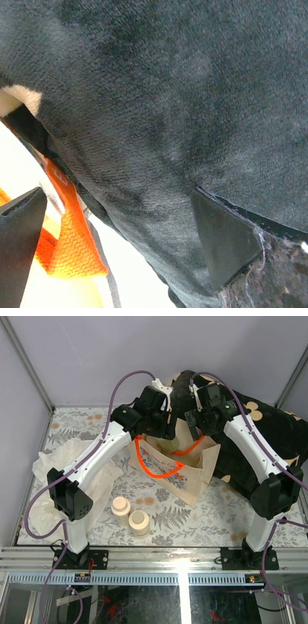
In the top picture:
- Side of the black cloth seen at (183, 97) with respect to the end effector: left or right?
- right
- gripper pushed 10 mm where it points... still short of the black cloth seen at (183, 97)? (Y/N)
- Y
